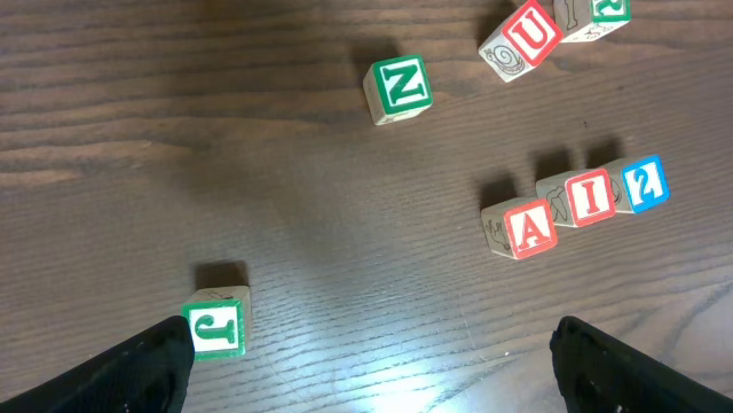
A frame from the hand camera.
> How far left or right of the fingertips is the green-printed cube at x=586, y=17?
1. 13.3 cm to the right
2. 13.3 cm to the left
1
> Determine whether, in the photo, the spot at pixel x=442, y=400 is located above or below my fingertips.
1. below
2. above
1
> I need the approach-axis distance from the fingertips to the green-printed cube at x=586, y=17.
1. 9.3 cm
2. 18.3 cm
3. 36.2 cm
2
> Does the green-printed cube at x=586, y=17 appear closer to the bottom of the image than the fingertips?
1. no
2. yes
1
